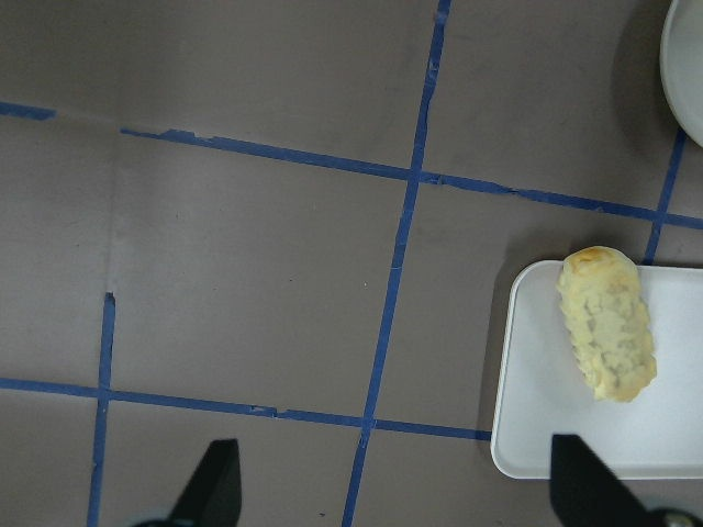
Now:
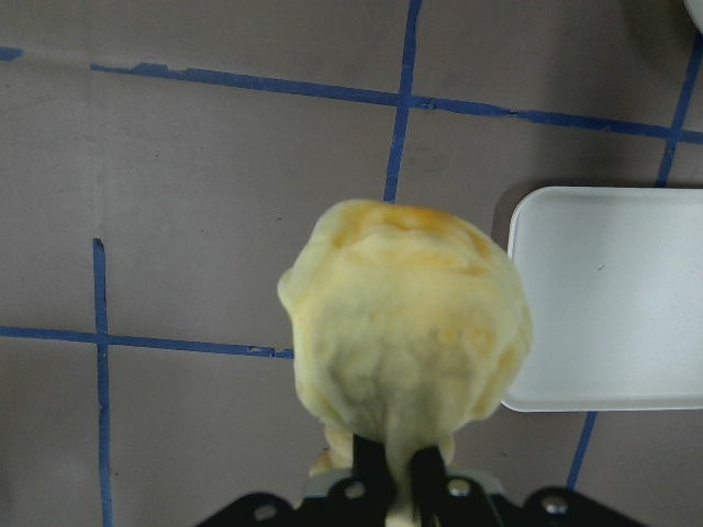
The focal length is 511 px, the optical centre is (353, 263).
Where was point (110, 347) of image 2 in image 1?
[111, 402]
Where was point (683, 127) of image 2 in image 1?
[668, 211]
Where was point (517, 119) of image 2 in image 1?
[518, 197]
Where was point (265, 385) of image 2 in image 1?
[264, 446]
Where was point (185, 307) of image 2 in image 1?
[190, 365]
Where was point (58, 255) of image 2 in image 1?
[68, 308]
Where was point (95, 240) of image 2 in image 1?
[107, 295]
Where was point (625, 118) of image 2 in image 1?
[616, 200]
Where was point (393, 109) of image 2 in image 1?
[404, 183]
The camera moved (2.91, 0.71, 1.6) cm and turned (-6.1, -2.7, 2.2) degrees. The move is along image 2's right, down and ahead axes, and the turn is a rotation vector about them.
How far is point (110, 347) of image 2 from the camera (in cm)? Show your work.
In image 1: (111, 402)
Lens distortion: small
Without the rotation = (111, 402) rotated by (6.1, 2.7, -2.2) degrees = (149, 351)
Parallax in x = 149 - 110 = 39 px
Pixels from centre = 149 - 353 = -204 px
Depth = (focal length * move right - pixels from centre * move ahead) / parallax = (511 * 2.91 - (-204) * 1.6) / 39 = (1487.01 - (-326.4)) / 39 = 1813.41 / 39 = 46.5 cm
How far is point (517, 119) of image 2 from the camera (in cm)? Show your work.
In image 1: (518, 197)
Lens distortion: small
Without the rotation = (518, 197) rotated by (6.1, 2.7, -2.2) degrees = (545, 132)
Parallax in x = 545 - 517 = 28 px
Pixels from centre = 545 - 353 = 192 px
Depth = (focal length * move right - pixels from centre * move ahead) / parallax = (511 * 2.91 - 192 * 1.6) / 28 = (1487.01 - 307.2) / 28 = 1179.81 / 28 = 42.1 cm
